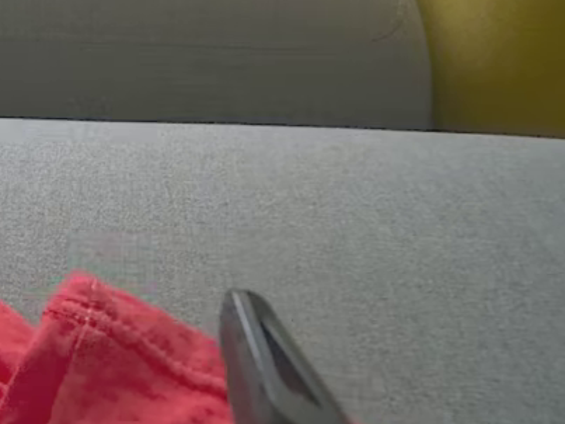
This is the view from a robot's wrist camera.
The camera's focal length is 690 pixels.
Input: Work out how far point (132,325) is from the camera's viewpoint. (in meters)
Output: It's about 0.160 meters away.
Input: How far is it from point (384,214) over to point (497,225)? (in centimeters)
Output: Approximately 4.0 centimeters.
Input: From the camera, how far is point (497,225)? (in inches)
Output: It's 11.3 inches away.
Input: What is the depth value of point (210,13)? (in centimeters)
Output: Close to 42.9 centimeters.
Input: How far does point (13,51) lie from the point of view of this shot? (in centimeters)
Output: About 40.0 centimeters.
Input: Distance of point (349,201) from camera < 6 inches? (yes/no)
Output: no
